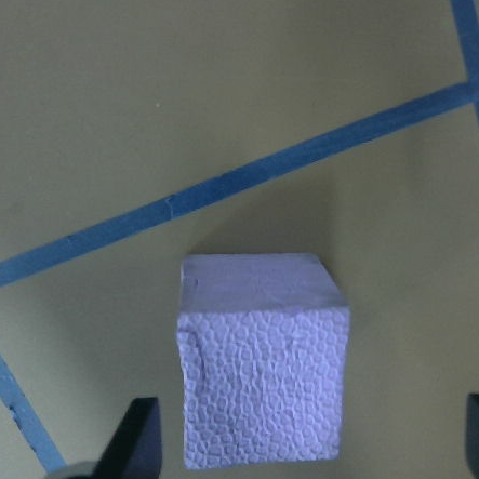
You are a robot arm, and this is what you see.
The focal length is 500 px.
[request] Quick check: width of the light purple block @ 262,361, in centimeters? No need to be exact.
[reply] roughly 5 centimeters
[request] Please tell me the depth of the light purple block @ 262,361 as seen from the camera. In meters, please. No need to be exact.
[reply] roughly 0.16 meters
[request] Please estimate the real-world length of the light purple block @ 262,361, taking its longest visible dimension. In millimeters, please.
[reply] roughly 80 millimeters
